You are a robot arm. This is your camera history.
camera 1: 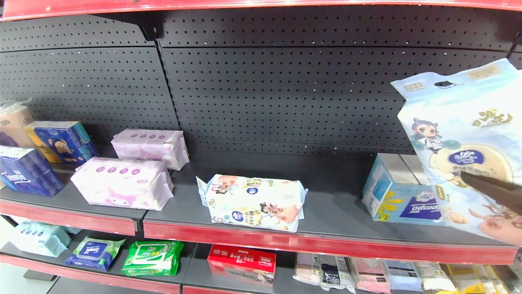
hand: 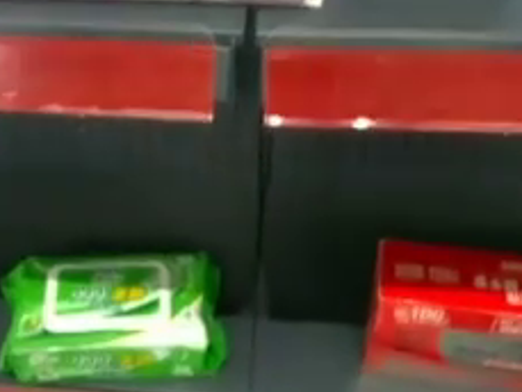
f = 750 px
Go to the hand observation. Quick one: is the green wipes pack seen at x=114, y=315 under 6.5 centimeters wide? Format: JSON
{"value": false}
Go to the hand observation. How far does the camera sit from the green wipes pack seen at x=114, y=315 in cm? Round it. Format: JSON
{"value_cm": 71}
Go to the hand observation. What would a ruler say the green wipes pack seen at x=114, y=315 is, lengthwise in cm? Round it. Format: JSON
{"value_cm": 20}
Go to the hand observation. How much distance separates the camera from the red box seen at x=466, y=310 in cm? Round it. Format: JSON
{"value_cm": 61}
